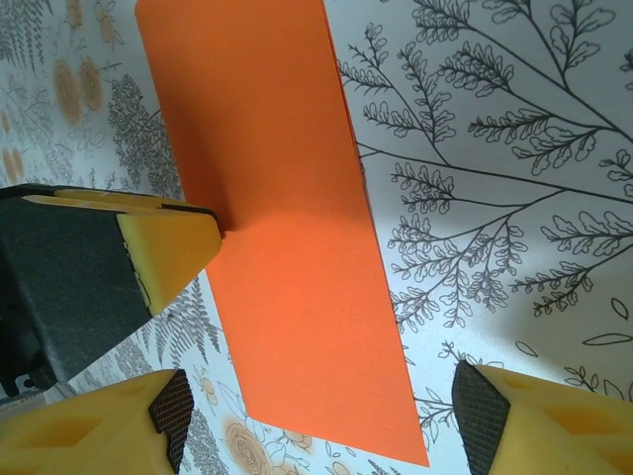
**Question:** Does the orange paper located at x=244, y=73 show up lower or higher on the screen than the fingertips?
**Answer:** The orange paper located at x=244, y=73 is higher in the 2D image.

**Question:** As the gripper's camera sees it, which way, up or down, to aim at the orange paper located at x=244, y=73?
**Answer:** Up, in the image.

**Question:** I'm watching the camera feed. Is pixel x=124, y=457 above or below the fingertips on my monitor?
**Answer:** Pixel x=124, y=457 appears below the fingertips in the picture.

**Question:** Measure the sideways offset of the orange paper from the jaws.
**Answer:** Close to 2.8cm left.

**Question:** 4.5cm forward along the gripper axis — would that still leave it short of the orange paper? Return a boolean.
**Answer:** true

